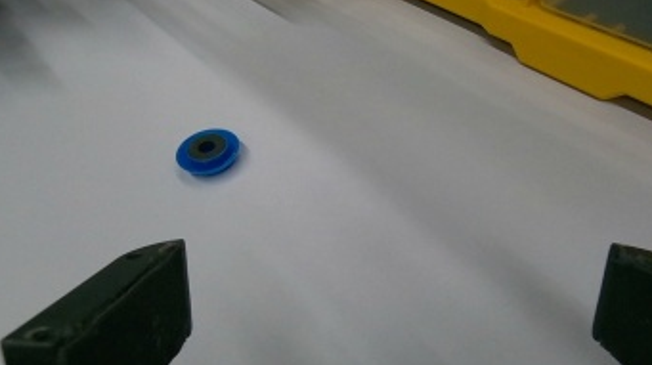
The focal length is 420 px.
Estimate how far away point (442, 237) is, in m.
0.16
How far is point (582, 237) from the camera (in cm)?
15.8
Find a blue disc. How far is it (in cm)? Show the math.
Position in the image: (207, 151)
Edges: (176, 152), (238, 152)
Size in pixels = 238 - 176 = 62 px
Actual size ≈ 2.9 cm
Distance = focal length × actual size / size in pixels = 420 × 2.9 / 62 = 19.6 cm
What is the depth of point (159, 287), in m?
0.08
